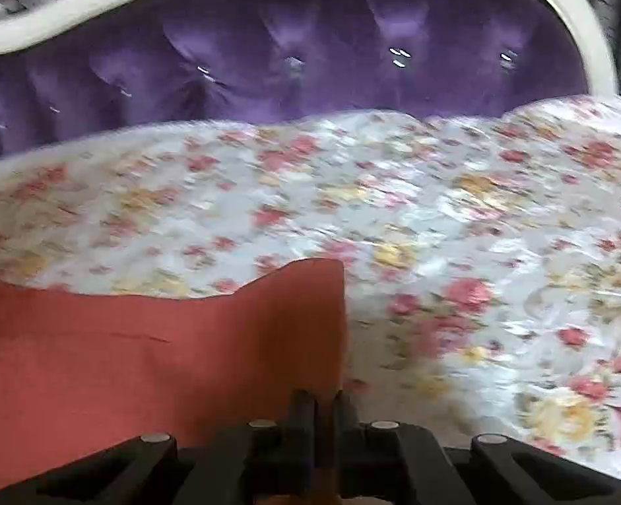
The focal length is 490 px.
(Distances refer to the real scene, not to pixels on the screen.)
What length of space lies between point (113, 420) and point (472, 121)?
1.260ft

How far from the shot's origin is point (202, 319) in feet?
0.687

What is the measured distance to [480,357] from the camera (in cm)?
21.0

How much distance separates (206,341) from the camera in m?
0.200

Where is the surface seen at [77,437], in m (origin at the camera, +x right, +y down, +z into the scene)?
(-0.095, 0.073, 0.173)

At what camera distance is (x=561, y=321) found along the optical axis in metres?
0.217

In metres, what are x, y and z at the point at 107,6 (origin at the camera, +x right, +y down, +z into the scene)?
(-0.222, -0.271, 0.459)

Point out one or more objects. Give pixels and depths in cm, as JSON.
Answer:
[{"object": "pants", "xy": [58, 370], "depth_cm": 19.8}, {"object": "floral cover", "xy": [584, 285], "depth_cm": 23.4}]

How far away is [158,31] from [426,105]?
276 millimetres

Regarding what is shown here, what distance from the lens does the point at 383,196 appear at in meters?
0.330

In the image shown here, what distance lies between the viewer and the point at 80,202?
15.30 inches

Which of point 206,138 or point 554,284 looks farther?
point 206,138

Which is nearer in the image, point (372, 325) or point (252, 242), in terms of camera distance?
point (372, 325)

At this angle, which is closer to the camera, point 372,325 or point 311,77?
point 372,325

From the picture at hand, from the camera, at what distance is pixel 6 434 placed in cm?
17.6

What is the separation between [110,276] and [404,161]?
0.228m

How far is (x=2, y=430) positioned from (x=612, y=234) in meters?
0.348

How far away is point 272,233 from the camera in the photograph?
311 mm
